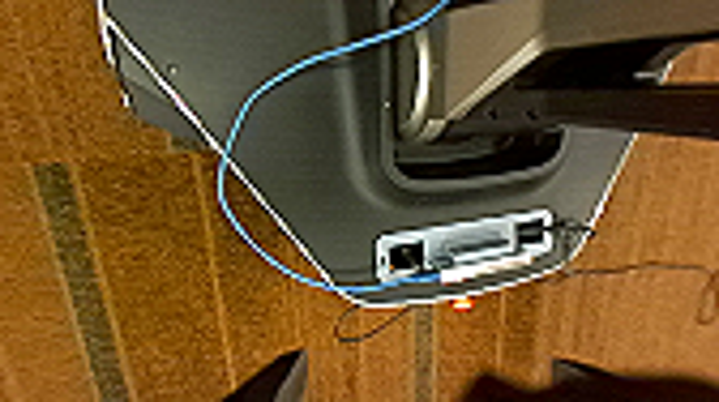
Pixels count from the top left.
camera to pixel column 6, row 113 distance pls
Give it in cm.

55.7

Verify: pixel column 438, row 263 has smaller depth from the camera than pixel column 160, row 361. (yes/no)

yes

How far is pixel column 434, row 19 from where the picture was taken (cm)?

28.3

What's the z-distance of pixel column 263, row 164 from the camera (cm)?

35.5

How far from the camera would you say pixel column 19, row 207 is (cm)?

59.4

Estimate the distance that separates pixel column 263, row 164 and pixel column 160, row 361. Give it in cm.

57.3

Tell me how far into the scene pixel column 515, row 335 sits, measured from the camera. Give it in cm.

96.3

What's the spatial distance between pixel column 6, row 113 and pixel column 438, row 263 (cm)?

63.9

